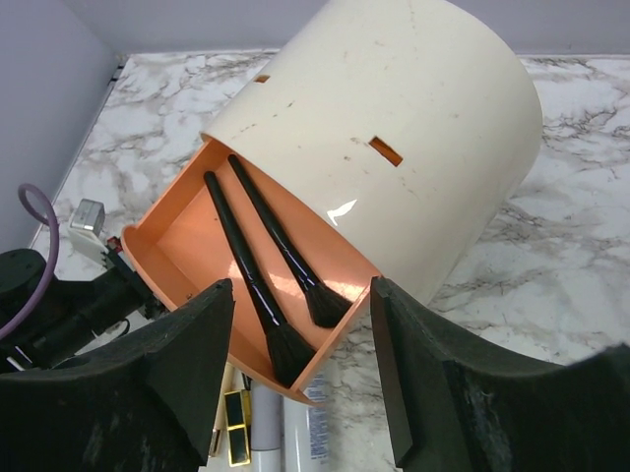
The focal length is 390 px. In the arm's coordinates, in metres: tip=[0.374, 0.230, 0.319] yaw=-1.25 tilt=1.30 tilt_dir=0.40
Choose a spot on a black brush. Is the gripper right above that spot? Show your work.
Black brush: at (291, 353)
Spot straight below the gripper: (393, 365)
Offset right in the picture ≈ -0.044 m
Offset up in the picture ≈ -0.010 m (as if seen from straight overhead; perspective puts the point's pixel above the landing spot)
Picture right, in the arm's axes = (cos(yaw), sin(yaw)) = (cos(-1.25), sin(-1.25)) = (0.315, -0.949)
Picture up, in the arm's axes = (-sin(yaw), cos(yaw)) = (0.949, 0.315)
Move = offset right × picture right + offset up × picture up = -0.044 × (0.315, -0.949) + (-0.010) × (0.949, 0.315) = (-0.023, 0.039) m
Target = tip + move = (0.374, 0.230) + (-0.023, 0.039) = (0.351, 0.269) m
Distance to move = √((-0.023)² + 0.039²) = 0.045 m
Lined up (within 0.02 m)? 0.045 ≥ 0.02, so no
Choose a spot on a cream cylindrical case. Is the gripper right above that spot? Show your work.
Cream cylindrical case: at (395, 115)
Spot straight below the gripper: (393, 365)
Offset right in the picture ≈ 0.040 m
Offset up in the picture ≈ 0.118 m
Picture right, in the arm's axes = (cos(yaw), sin(yaw)) = (cos(-1.25), sin(-1.25)) = (0.315, -0.949)
Picture up, in the arm's axes = (-sin(yaw), cos(yaw)) = (0.949, 0.315)
Move = offset right × picture right + offset up × picture up = 0.040 × (0.315, -0.949) + 0.118 × (0.949, 0.315) = (0.125, -0.001) m
Target = tip + move = (0.374, 0.230) + (0.125, -0.001) = (0.499, 0.229) m
Distance to move = √(0.125² + (-0.001)²) = 0.125 m
Lined up (within 0.02 m)? 0.125 ≥ 0.02, so no
